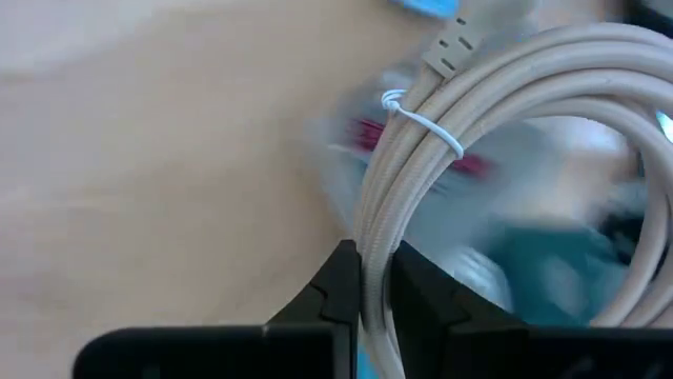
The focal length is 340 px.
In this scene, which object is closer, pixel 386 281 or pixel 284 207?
pixel 386 281

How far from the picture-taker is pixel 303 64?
0.25 metres

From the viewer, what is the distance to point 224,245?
23.9 centimetres

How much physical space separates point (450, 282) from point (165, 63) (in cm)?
21.4

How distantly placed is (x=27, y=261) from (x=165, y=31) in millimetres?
156

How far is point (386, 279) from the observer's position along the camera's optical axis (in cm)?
9.4

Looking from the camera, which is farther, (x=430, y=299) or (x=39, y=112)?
(x=39, y=112)

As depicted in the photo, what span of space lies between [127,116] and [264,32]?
10.5 cm

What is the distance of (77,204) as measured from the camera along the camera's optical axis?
19.8 centimetres

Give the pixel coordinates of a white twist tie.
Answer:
(423, 119)

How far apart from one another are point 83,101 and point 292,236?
15.7 centimetres

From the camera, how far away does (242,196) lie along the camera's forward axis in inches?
9.53

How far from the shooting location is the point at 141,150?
21.0 cm

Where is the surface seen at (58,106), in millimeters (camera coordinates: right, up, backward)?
(-157, 48, -188)

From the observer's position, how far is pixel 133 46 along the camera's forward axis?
0.20m

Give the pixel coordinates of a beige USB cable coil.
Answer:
(505,73)

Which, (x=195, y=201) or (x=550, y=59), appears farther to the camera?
(x=195, y=201)

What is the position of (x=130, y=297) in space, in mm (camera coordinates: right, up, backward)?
(-133, -67, -216)

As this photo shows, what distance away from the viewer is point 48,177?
190mm
